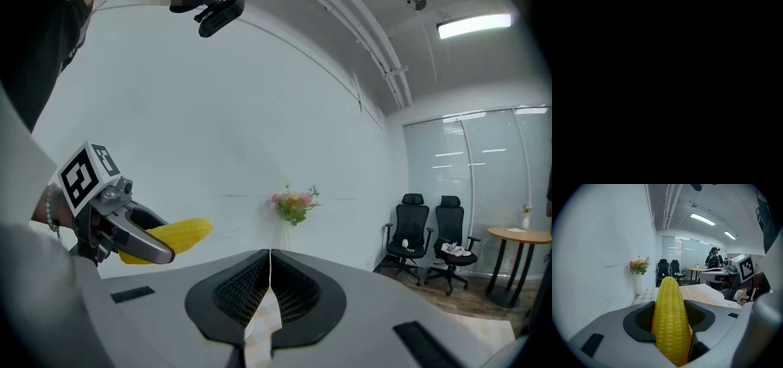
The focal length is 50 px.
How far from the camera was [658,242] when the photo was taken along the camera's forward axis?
225.1cm

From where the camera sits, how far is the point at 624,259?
320 millimetres

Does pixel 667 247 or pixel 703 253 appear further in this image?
pixel 703 253

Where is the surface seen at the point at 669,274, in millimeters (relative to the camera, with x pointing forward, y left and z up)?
(2518, -109, 80)

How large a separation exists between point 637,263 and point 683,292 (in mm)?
508

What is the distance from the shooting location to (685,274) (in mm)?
2877

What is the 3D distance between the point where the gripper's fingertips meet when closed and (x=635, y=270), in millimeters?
422

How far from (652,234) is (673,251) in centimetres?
138.5

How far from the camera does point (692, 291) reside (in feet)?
1.758

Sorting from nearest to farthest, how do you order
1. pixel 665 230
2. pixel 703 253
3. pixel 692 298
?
pixel 692 298 < pixel 665 230 < pixel 703 253

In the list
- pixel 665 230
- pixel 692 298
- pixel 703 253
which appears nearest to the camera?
pixel 692 298

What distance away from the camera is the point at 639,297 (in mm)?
462

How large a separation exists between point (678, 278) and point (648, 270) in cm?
184.1

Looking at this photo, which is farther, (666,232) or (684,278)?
(684,278)

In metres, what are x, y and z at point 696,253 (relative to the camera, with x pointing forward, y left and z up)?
(2.646, -1.604, 1.199)

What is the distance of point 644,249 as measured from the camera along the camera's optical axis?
0.748 metres

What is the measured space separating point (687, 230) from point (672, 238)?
92.7cm

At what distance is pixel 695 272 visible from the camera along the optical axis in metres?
2.713

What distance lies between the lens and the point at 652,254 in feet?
5.124

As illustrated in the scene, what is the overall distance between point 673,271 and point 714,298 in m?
2.223

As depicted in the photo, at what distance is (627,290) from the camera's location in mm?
355

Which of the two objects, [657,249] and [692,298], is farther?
[657,249]

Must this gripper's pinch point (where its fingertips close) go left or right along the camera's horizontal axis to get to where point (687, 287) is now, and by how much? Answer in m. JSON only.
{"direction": "right", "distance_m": 0.243}

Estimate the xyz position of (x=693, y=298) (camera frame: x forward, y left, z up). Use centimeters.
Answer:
(44.0, -23.7, -20.2)

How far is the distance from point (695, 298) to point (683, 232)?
10.016 feet

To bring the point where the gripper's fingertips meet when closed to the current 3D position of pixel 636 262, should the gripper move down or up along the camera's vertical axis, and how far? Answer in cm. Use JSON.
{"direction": "up", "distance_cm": 15.9}

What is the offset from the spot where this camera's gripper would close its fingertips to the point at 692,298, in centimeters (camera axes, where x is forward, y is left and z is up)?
(33.0, -22.2, -14.8)
